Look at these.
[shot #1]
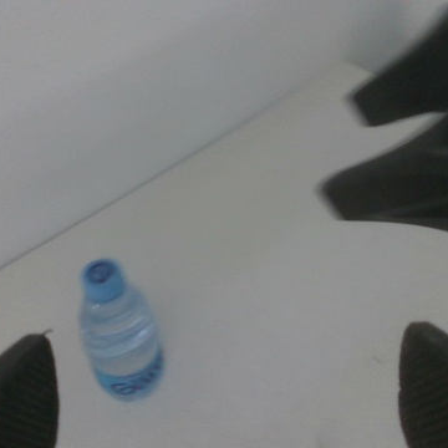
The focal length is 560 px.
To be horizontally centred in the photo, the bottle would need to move right.
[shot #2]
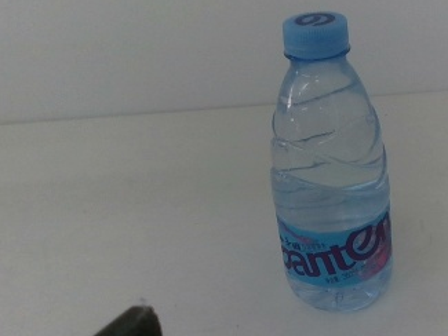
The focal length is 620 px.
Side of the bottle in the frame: right.
